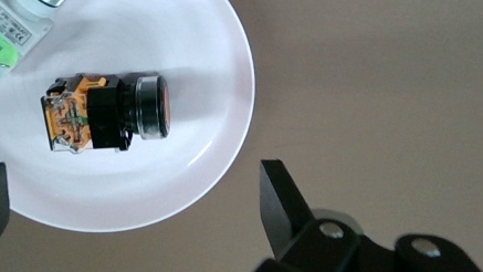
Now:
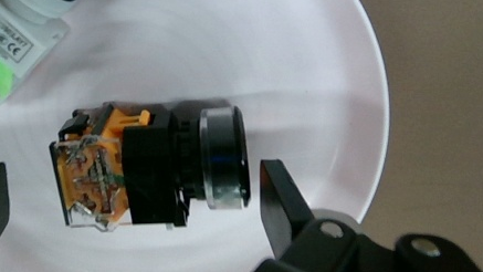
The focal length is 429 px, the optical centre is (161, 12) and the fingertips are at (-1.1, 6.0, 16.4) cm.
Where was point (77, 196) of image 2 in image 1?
[58, 131]
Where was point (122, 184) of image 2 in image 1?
[86, 122]
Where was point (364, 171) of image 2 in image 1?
[242, 120]
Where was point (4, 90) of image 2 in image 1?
[13, 62]
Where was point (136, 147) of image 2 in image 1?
[95, 100]
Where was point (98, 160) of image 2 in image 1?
[72, 108]
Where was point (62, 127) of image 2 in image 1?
[49, 88]
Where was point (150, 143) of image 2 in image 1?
[105, 97]
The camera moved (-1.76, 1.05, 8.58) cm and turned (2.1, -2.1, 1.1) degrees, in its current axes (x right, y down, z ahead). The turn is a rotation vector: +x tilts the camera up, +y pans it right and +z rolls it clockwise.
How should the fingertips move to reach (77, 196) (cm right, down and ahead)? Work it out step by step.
Match in image 1: (58, 131)
Lens distortion: small
With the camera's turn undone = (58, 131) rotated by (-2.1, 2.1, -1.1) degrees = (76, 149)
Parallax in y = 149 - 196 = -47 px
Pixels from centre = 149 - 12 = 137 px
Depth = (focal length · move down - pixels from centre · move ahead) / parallax = (429 · 1.05 - 137 · 8.58) / (-47) = (450.45 - 1175.46) / (-47) = -725.01 / (-47) = 15.4 cm
Right of the camera = (x - centre x) · depth / focal length = (77 - 161) · 15.4 / 429 = -3.0 cm
Down from the camera = (y - centre y) · depth / focal length = (196 - 12) · 15.4 / 429 = 6.6 cm
Offset = (right, down, depth) - fingertips = (-3.0, 6.6, 15.4) - (-1.1, 6.0, 16.4) = (-1.9, 0.6, -1.0) cm
Would the fingertips close on that exact spot? yes
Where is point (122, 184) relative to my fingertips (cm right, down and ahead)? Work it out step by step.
Match in image 1: (86, 122)
Lens distortion: small
With the camera's turn undone = (86, 122) rotated by (-2.1, 2.1, -1.1) degrees = (104, 140)
Parallax in y = 140 - 184 = -44 px
Pixels from centre = 140 - 12 = 128 px
Depth = (focal length · move down - pixels from centre · move ahead) / parallax = (429 · 1.05 - 128 · 8.58) / (-44) = (450.45 - 1098.24) / (-44) = -647.79 / (-44) = 14.7 cm
Right of the camera = (x - centre x) · depth / focal length = (122 - 161) · 14.7 / 429 = -1.3 cm
Down from the camera = (y - centre y) · depth / focal length = (184 - 12) · 14.7 / 429 = 5.9 cm
Offset = (right, down, depth) - fingertips = (-1.3, 5.9, 14.7) - (-1.1, 6.0, 16.4) = (-0.2, -0.1, -1.7) cm
Would the fingertips close on that exact spot? yes
